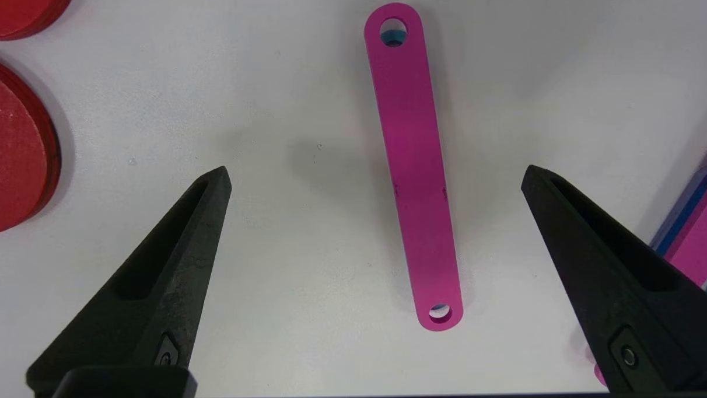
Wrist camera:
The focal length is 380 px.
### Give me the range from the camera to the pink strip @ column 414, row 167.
Approx. 0.141m

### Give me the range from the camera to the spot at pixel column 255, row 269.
Approx. 0.164m

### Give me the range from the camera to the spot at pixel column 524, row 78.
Approx. 0.142m

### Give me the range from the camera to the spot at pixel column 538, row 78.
Approx. 0.143m

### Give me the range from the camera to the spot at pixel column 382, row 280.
Approx. 0.167m

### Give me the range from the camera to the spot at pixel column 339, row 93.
Approx. 0.142m

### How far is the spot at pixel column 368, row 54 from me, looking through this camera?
Approx. 0.129m

